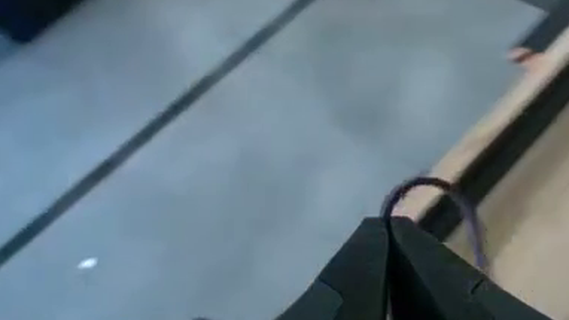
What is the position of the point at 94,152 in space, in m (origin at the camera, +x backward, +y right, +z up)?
(-1.845, -0.679, 0.027)

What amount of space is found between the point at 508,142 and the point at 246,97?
1.440 metres

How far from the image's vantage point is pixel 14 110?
216.6 cm

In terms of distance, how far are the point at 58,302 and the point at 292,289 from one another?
748 millimetres

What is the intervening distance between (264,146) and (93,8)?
135.2 cm

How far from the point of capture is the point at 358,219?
1323 millimetres

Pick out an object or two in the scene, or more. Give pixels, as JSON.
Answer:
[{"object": "thin dark rubber band", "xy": [428, 195]}, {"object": "strand", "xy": [475, 240]}]

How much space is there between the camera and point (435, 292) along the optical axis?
0.067m

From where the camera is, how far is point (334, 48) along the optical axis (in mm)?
1701

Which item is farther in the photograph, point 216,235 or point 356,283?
point 216,235

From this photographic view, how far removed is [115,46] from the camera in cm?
216.8

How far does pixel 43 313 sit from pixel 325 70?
1.159 metres

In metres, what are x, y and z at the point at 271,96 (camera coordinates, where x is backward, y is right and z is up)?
(-1.687, -0.038, 0.221)

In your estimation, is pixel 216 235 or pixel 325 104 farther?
pixel 325 104

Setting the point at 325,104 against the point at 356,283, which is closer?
the point at 356,283

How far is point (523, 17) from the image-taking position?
148.3 cm

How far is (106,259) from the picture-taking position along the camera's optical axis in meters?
1.563

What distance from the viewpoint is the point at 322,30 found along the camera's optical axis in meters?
1.775
